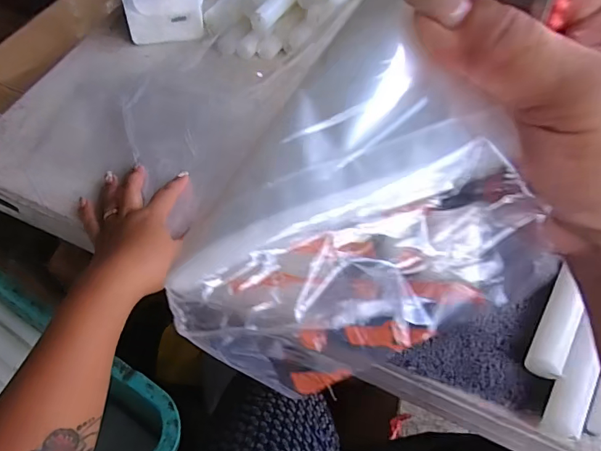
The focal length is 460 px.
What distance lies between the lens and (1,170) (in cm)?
45.4

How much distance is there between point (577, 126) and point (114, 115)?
0.45 m

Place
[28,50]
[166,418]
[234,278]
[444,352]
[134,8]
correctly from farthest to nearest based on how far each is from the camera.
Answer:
[28,50], [134,8], [166,418], [444,352], [234,278]

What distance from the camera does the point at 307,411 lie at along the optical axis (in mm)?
539

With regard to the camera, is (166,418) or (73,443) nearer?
(73,443)

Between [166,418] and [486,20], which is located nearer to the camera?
[486,20]

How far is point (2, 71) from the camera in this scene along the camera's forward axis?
2.076 ft

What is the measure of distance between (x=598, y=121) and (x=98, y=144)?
1.445ft

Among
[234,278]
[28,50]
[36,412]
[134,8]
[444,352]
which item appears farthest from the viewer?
[28,50]

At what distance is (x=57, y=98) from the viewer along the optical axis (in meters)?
0.51

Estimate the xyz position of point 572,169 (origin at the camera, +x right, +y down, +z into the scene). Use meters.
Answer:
(0.079, -0.015, 0.159)

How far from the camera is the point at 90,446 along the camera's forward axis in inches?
11.93

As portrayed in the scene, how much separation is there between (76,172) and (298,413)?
363mm

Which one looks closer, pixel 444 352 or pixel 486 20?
pixel 486 20

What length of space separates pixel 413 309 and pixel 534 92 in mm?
74

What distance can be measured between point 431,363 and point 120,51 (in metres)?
0.49

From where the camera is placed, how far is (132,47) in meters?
0.57

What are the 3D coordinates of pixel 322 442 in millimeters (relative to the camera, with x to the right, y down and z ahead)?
(22, 252, 520)

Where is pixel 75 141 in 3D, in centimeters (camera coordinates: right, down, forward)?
(-24.3, -9.0, 47.5)

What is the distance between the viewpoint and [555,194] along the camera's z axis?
0.17 meters

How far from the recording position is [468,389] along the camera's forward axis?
1.179 feet

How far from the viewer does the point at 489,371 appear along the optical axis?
366 millimetres

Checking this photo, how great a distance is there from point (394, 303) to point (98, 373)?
0.25 m
